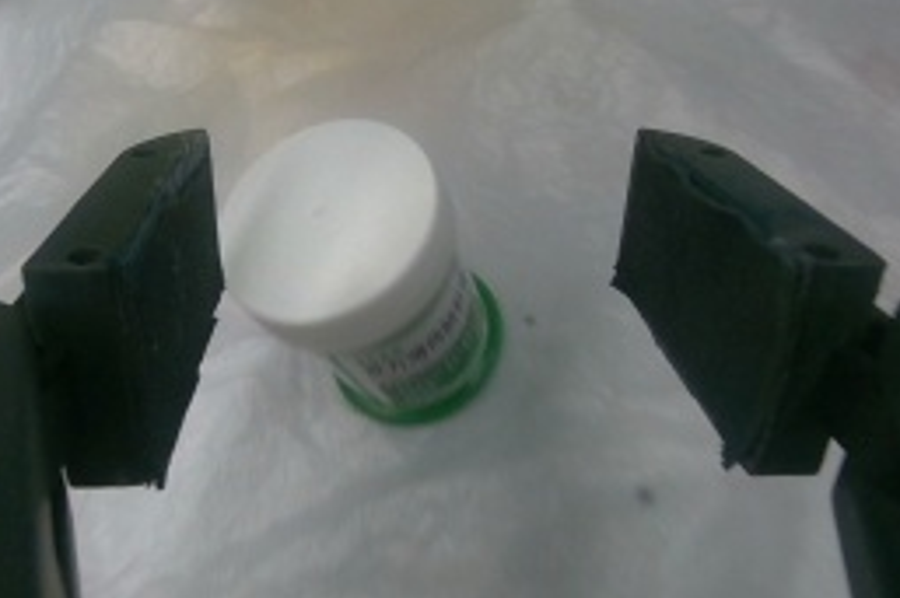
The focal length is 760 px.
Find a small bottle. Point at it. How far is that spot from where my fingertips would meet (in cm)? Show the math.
Where the fingertips would meet: at (416, 206), depth: about 10.8 cm
Small bottle: at (348, 278), depth: about 11.9 cm
Forward = object depth - fingertip depth = 11.9 - 10.8 = 1.1 cm
Right of the fingertips: about -1.0 cm
Down from the fingertips: about 1.1 cm
Straight-line distance = sqrt(forward^2 + right^2 + down^2) = sqrt(1.1^2 + (-1.0)^2 + 1.1^2) = 1.8 cm
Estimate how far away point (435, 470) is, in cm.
15.4
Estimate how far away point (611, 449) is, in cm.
14.5
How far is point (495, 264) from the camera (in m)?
0.173
